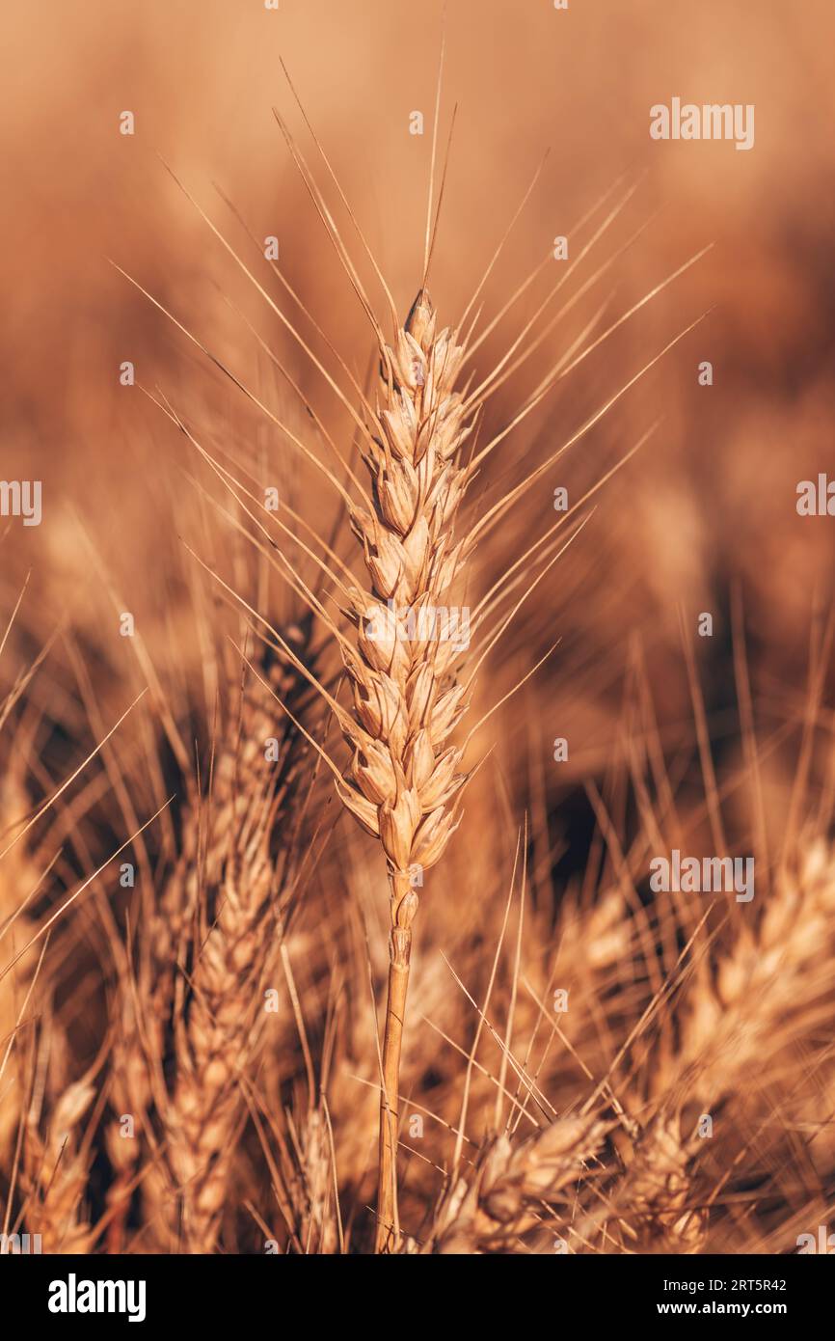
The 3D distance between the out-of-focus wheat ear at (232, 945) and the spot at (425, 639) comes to 0.069 m.
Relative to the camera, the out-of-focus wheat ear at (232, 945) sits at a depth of 0.164 m.
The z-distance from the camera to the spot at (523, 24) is 0.216 m.
